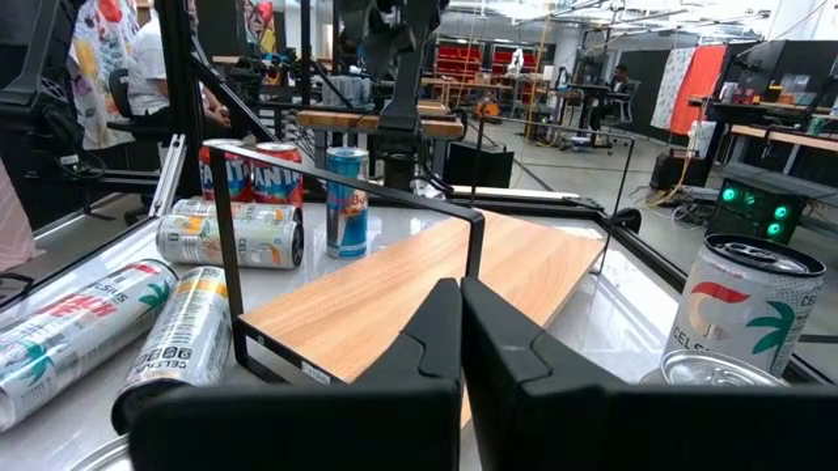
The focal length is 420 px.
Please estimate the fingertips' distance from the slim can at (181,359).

roughly 23.6 cm

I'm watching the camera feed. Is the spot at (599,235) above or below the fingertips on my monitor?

above

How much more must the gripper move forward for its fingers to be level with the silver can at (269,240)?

roughly 35.6 cm

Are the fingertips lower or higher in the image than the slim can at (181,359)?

higher

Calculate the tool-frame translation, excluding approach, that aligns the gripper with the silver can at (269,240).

left by 18.1 cm; down by 12.0 cm

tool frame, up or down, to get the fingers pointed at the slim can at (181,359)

down

